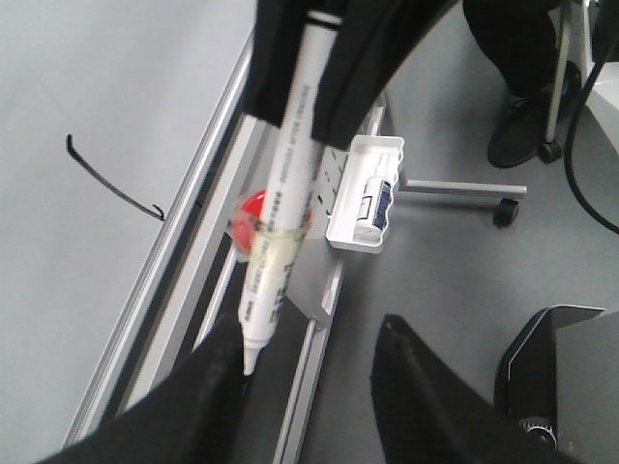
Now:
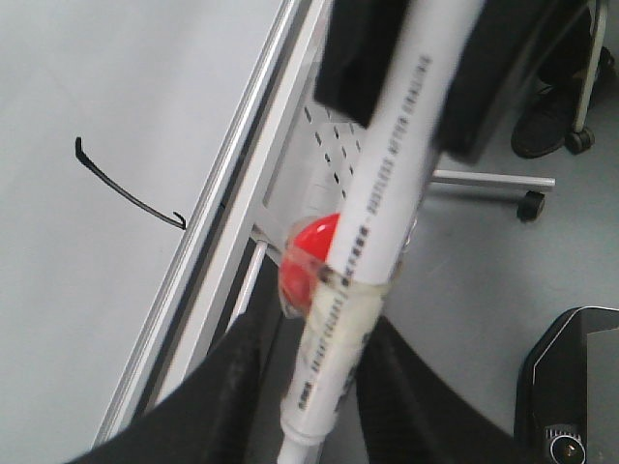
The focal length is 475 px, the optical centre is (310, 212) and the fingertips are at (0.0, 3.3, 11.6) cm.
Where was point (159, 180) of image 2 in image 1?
[141, 176]
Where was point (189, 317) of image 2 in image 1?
[165, 309]
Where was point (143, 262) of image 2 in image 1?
[125, 248]
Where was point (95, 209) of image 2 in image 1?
[83, 198]
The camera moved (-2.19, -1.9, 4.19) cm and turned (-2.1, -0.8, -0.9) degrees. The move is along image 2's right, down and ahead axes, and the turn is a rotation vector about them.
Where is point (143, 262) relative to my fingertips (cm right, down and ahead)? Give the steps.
Match in image 1: (125, 248)
Lens distortion: small
With the camera's turn undone = (125, 248) rotated by (2.1, 0.8, 0.9) degrees = (133, 228)
Parallax in y = 228 − 262 = -34 px
Pixels from centre = 228 − 212 = 16 px
Depth = (focal length × move down − pixels from centre × move ahead) ÷ parallax = (475 × (-1.9) − 16 × 4.19) ÷ (-34) = (-902.5 − 67.04) ÷ (-34) = -969.54 ÷ (-34) = 28.5 cm
Right of the camera = (x − centre x) × depth ÷ focal length = (143 − 310) × 28.5 ÷ 475 = -10.0 cm
Down from the camera = (y − centre y) × depth ÷ focal length = (262 − 212) × 28.5 ÷ 475 = 3.0 cm
Offset = (right, down, depth) − fingertips = (-10.0, 3.0, 28.5) − (0.0, 3.3, 11.6) = (-10.0, -0.3, 16.9) cm
Between the fingers? no
